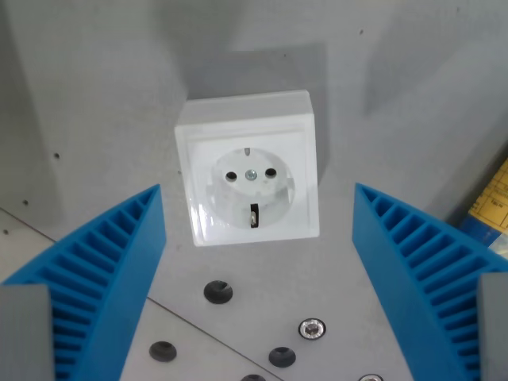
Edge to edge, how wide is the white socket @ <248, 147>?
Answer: 6.0 cm
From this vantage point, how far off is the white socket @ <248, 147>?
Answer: 21.0 cm
